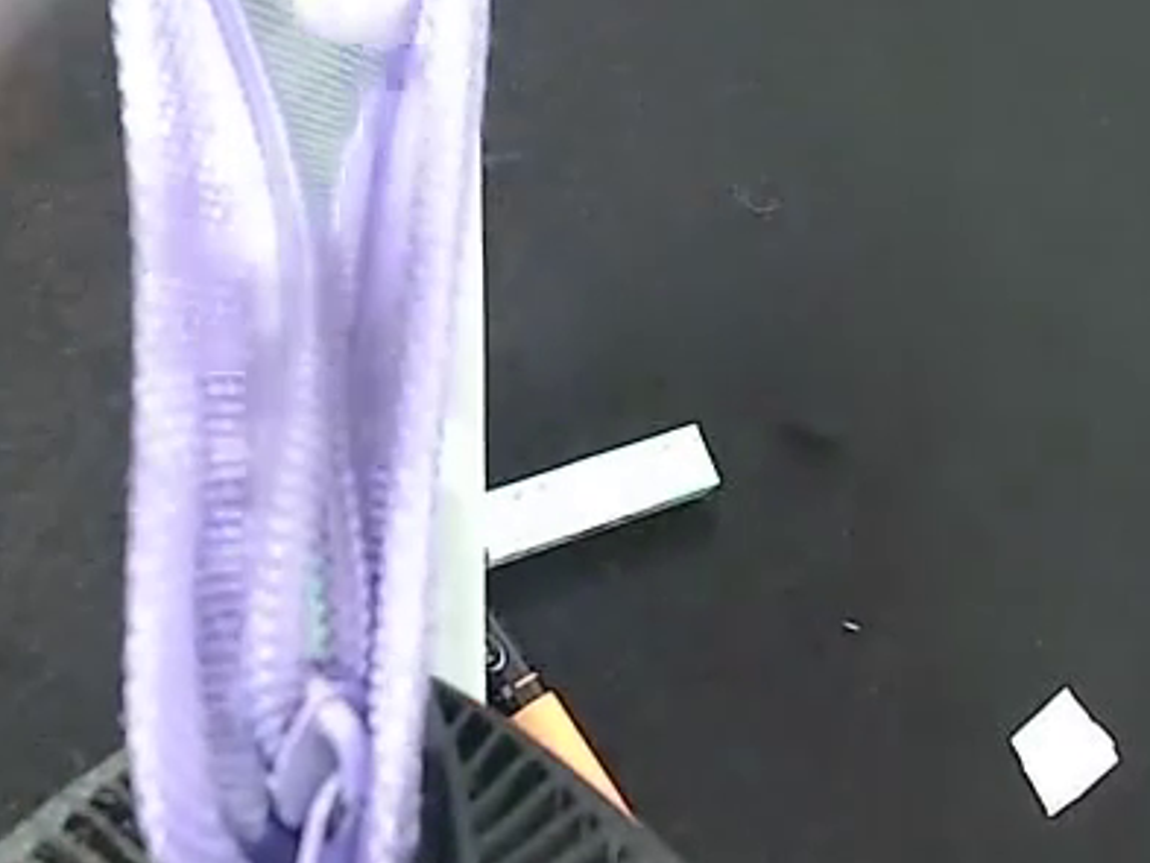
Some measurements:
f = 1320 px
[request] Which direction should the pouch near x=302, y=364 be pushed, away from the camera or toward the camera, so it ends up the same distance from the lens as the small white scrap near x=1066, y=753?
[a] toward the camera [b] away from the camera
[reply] [b] away from the camera
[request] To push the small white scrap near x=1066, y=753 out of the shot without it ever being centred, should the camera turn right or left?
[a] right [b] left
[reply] [b] left
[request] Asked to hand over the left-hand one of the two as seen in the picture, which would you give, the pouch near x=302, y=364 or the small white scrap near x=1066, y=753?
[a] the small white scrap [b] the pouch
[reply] [b] the pouch
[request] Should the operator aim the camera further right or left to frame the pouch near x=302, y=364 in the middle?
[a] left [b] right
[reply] [a] left
